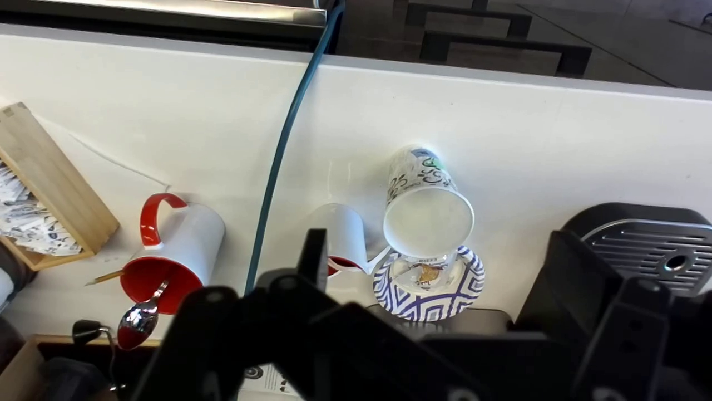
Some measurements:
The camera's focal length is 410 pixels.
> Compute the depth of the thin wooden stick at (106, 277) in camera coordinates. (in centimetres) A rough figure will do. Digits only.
59
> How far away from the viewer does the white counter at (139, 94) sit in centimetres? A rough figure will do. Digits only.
44
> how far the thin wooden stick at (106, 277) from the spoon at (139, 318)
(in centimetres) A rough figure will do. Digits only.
19
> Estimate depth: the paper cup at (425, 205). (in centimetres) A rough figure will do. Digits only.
38
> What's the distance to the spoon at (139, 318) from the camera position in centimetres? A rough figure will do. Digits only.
44
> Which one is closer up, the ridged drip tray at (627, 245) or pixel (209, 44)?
pixel (209, 44)
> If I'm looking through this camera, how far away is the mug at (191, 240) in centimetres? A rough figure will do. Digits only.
46
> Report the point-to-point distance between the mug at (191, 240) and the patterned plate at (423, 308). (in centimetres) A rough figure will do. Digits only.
32
